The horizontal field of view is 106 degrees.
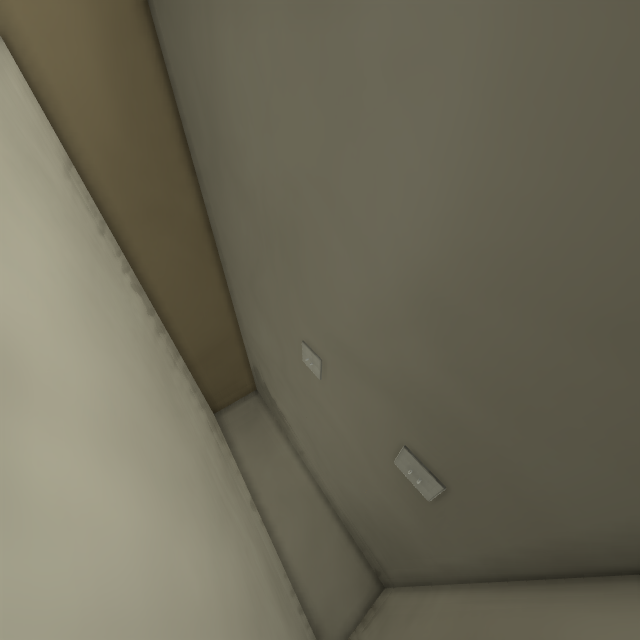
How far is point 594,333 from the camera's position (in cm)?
17.6

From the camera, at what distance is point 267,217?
519 mm

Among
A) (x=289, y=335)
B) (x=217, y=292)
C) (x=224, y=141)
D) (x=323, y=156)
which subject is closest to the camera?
(x=323, y=156)

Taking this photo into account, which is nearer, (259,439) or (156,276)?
(156,276)

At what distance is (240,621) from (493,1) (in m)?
0.507

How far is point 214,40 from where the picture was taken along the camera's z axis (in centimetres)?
41.5

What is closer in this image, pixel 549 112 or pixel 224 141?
pixel 549 112

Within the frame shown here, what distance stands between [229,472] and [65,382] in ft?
2.499

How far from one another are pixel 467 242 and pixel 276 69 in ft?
1.143

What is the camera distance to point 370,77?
0.231 metres

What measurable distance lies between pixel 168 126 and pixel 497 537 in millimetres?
1181

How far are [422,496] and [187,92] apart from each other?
1.057m

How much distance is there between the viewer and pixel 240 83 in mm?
404

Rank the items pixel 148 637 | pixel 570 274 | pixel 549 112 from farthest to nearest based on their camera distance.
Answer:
pixel 570 274 → pixel 549 112 → pixel 148 637

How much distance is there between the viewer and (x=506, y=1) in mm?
148

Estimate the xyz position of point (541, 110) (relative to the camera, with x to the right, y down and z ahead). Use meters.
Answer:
(0.143, -0.135, 0.154)

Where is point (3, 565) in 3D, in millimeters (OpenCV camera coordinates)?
(-83, 64, 63)

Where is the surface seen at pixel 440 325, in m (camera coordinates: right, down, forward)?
(0.140, 0.006, 0.278)

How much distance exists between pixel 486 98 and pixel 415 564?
0.925 metres

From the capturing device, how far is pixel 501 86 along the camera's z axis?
0.539ft

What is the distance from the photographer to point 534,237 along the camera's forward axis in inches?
7.16

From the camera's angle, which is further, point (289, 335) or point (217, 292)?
point (217, 292)

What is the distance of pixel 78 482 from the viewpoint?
0.339 ft
